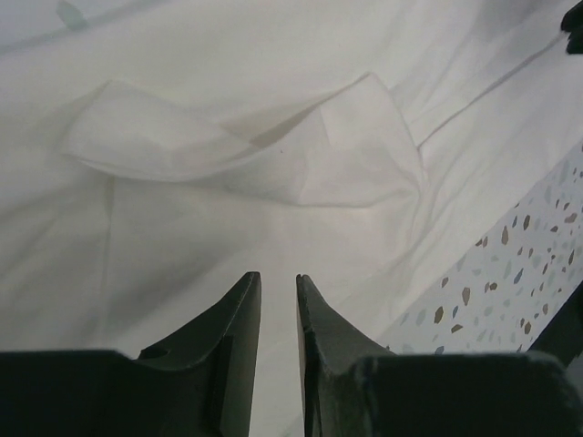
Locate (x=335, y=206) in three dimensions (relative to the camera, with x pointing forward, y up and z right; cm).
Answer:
(21.9, 0.9, 2.3)

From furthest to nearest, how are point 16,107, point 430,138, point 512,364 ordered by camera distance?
point 430,138 → point 16,107 → point 512,364

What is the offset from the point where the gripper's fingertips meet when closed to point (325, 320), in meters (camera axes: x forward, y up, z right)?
(-0.054, -0.002, 0.016)

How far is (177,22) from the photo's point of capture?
0.495 feet

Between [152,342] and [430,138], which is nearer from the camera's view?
[152,342]

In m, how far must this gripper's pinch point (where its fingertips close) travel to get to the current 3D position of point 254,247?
0.05

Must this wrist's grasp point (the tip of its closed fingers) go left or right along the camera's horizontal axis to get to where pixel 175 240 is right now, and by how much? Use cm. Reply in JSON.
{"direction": "left", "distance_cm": 5.1}

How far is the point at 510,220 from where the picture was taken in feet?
1.12

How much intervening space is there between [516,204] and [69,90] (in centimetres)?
36.3

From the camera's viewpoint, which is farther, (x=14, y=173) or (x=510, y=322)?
(x=510, y=322)

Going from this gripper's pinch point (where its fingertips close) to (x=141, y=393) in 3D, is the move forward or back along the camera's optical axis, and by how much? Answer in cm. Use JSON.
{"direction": "back", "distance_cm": 11.3}

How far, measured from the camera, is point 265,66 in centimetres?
17.6

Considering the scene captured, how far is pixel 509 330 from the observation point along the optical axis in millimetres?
394

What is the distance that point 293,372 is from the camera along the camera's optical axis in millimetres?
233

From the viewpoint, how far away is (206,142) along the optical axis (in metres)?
0.17

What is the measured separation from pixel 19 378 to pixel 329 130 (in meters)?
0.19

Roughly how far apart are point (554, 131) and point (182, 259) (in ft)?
1.22

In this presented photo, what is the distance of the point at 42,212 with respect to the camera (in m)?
0.14

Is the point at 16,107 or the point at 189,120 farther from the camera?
the point at 189,120

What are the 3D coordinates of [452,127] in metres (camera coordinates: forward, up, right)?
(0.261, 0.069, 0.115)

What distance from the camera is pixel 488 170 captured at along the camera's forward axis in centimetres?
30.0

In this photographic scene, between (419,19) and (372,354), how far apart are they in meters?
0.22

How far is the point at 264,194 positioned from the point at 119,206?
0.233 ft

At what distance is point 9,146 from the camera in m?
0.13

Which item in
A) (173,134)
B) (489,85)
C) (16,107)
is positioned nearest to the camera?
(16,107)

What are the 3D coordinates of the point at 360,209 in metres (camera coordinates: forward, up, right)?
(0.230, 0.007, 0.041)

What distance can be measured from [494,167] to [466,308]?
5.18 inches
